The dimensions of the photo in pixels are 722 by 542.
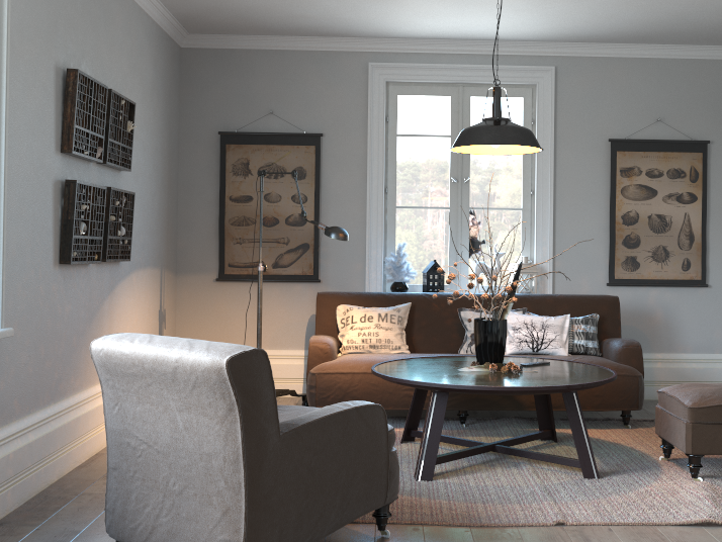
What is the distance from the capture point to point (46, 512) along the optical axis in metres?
3.89

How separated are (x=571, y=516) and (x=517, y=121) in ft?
12.6

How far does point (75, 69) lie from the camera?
14.6 ft

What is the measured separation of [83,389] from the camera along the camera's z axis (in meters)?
4.88

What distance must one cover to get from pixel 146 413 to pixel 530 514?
5.43 feet

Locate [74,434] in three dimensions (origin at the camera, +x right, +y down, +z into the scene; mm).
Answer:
(-1431, 816, 4634)

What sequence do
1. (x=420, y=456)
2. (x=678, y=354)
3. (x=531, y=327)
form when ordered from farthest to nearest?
(x=678, y=354), (x=531, y=327), (x=420, y=456)

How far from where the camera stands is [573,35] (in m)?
6.53

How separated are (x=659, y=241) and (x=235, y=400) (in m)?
4.80

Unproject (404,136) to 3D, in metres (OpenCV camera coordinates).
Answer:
(0.34, -1.05, 6.90)

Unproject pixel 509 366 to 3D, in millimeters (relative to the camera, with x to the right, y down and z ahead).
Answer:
(772, 497, 4644)

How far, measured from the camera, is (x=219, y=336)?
693 cm

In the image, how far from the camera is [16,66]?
3.93m

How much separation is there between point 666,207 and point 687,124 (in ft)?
2.21

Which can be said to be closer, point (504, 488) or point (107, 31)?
point (504, 488)

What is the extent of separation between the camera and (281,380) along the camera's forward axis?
6.89 meters

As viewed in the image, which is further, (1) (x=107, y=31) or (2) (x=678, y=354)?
(2) (x=678, y=354)

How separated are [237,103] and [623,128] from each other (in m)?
2.98

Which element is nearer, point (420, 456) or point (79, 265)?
point (420, 456)

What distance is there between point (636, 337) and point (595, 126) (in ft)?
5.45

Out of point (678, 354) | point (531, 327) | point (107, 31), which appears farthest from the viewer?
point (678, 354)

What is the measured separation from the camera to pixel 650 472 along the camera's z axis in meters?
4.47

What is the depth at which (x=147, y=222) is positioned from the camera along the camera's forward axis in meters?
6.06
